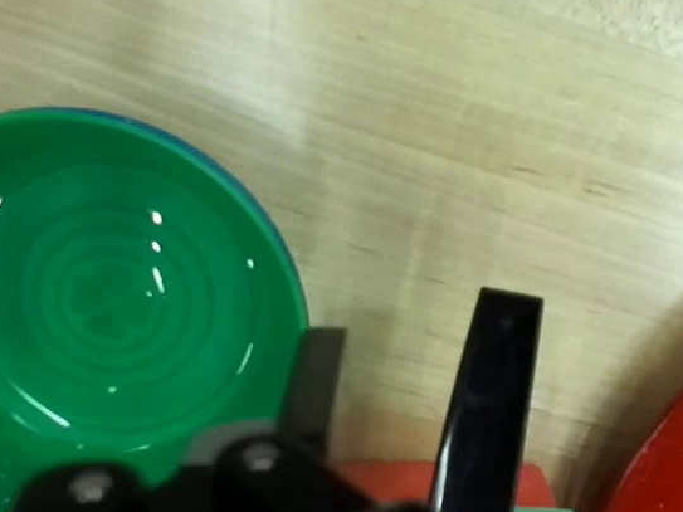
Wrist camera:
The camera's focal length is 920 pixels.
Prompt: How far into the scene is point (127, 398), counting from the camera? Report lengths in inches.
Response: 11.2 inches

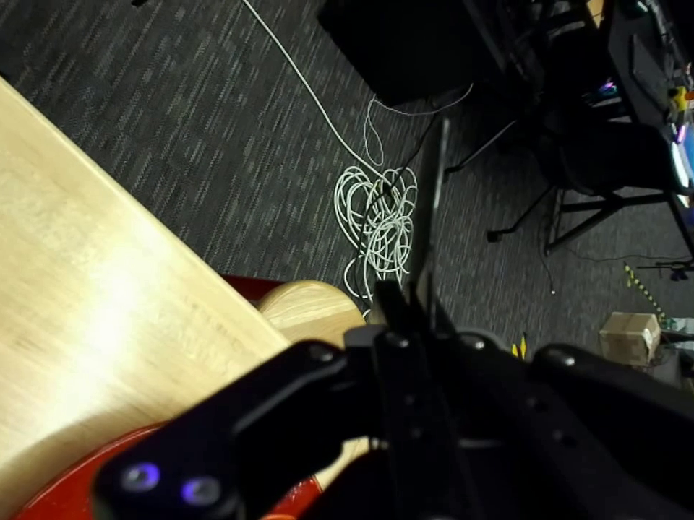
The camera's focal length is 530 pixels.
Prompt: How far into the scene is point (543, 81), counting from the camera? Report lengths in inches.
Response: 116.6 inches

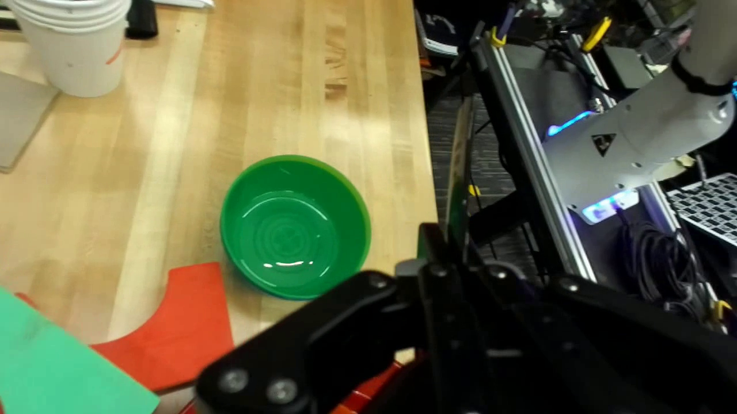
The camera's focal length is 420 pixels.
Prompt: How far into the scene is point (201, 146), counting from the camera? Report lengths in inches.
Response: 15.5 inches

